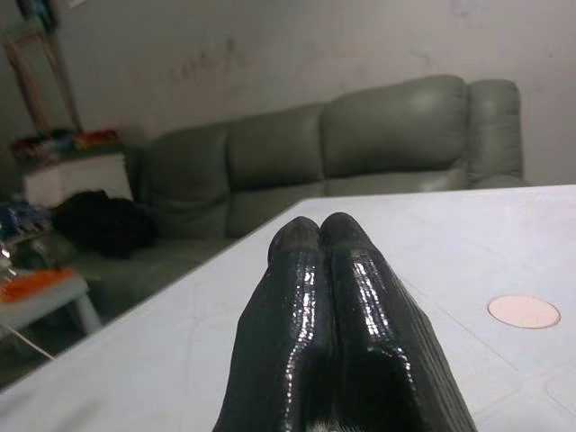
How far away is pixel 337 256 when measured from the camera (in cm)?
7.3

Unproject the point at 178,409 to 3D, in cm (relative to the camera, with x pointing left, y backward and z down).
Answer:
(7.5, -25.3, 13.7)

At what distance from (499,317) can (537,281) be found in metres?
0.071

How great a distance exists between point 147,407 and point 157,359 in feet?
0.193

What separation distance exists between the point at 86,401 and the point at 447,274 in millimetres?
335

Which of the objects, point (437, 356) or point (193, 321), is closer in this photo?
point (437, 356)

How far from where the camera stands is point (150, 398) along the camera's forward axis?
27.0 centimetres

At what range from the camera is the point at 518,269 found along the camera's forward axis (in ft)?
1.155

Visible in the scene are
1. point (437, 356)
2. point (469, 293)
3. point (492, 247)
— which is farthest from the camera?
point (492, 247)

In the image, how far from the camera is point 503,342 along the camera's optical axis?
0.856 ft

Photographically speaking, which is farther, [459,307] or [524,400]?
[459,307]

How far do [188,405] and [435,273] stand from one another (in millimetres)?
261

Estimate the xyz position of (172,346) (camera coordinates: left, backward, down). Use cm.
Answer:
(10.5, -33.4, 12.2)

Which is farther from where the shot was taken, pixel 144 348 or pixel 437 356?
pixel 144 348

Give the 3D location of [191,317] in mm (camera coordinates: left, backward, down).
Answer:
(99, -380, 109)

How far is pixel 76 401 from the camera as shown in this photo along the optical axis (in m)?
0.281

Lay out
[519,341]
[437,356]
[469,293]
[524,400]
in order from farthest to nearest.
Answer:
[469,293] → [519,341] → [524,400] → [437,356]

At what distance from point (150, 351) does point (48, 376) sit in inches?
3.47

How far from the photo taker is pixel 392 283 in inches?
2.67

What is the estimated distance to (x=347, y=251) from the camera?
7.2 cm

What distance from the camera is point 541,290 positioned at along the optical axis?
0.312m

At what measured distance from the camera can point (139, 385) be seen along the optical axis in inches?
11.27

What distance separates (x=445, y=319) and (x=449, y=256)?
0.123 m
